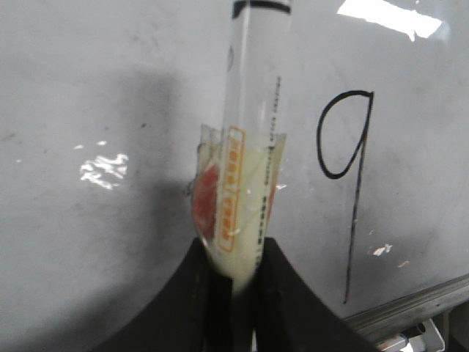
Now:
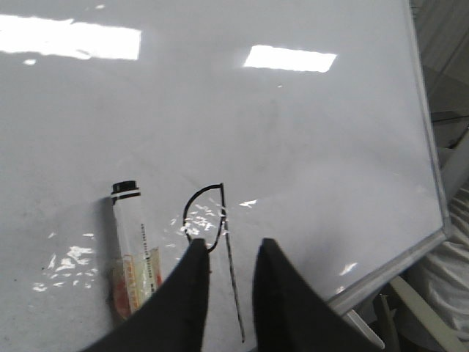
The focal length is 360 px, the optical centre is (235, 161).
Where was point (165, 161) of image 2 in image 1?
[317, 34]
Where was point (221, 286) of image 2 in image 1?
[339, 226]
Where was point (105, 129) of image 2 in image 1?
out of view
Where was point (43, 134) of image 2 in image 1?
out of view
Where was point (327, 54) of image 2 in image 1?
out of view
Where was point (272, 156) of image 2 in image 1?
[437, 79]
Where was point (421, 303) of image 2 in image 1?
out of view
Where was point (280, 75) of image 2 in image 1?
out of view
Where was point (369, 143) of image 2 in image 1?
out of view
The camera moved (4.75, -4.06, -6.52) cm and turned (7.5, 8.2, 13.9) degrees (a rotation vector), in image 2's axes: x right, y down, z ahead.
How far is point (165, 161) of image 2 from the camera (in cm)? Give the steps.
In image 1: (317, 34)
Lens distortion: small
Corrected for the turn = (317, 34) rotated by (-7.5, -8.2, -13.9) degrees = (237, 77)
Disparity in y = 77 − 161 = -84 px
Pixels from centre = 77 − 161 = -84 px
Depth = (focal length × move down − pixels from centre × move ahead) / disparity = (360 × (-4.06) − (-84) × (-6.52)) / (-84) = (-1461.6 − 547.68) / (-84) = -2009.28 / (-84) = 23.9 cm
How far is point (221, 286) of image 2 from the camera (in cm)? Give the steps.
In image 1: (339, 226)
Lens distortion: small
Corrected for the turn = (339, 226) rotated by (-7.5, -8.2, -13.9) degrees = (306, 252)
Disparity in x = 306 − 221 = 85 px
Pixels from centre = 306 − 235 = 71 px
Depth = (focal length × move right − pixels from centre × move ahead) / disparity = (360 × 4.75 − 71 × (-6.52)) / 85 = (1710 − (-462.92)) / 85 = 2172.92 / 85 = 25.6 cm
